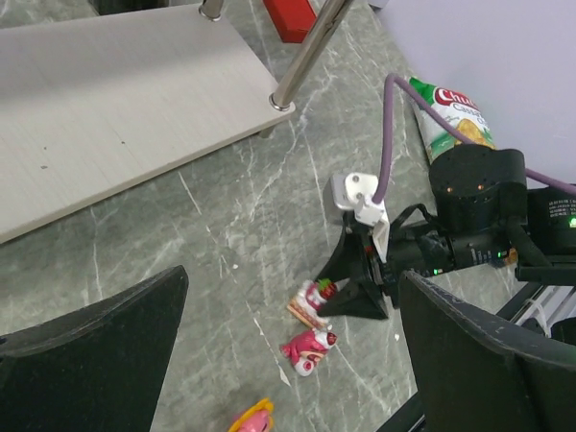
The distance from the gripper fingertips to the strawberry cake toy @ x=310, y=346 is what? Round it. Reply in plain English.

0.27 m, roughly.

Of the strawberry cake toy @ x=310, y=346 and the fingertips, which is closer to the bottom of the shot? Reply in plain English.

The strawberry cake toy @ x=310, y=346 is nearer the bottom of the shot than the fingertips.

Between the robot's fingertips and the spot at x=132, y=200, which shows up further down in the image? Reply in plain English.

In the image, the robot's fingertips appear further down.

